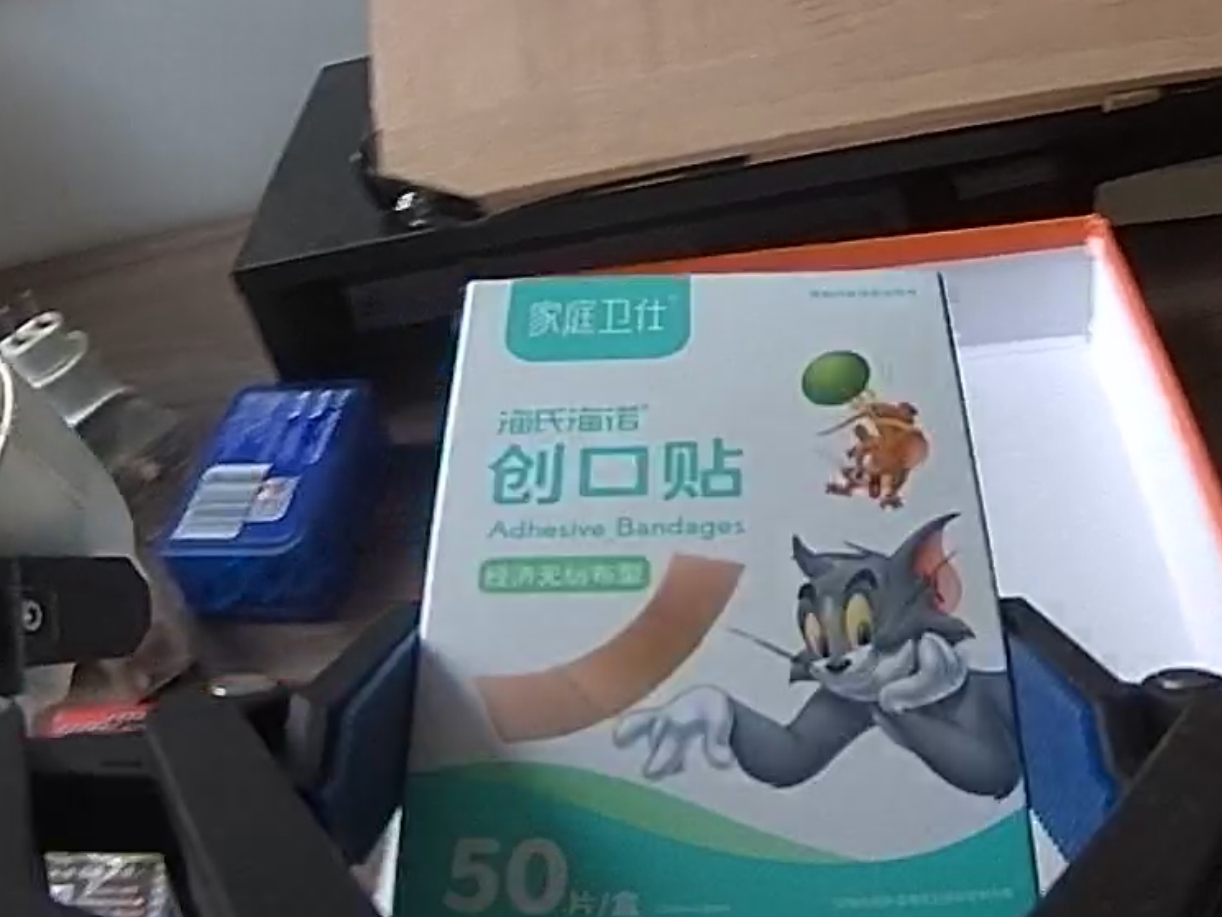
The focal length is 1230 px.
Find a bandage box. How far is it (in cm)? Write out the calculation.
Location: (712, 697)
Edge pixels: (424, 622), (995, 611)
Size in the image = sqrt((995 - 424)^2 + (622 - 611)^2) = 571 px
Actual size ≈ 6.2 cm
Depth = focal length * actual size / size in the image = 1230 * 6.2 / 571 = 13.4 cm
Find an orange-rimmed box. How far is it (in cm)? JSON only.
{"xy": [1112, 533], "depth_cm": 35.8}
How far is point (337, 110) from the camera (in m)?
0.535
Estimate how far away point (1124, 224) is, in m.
0.494
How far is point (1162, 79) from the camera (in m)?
0.405
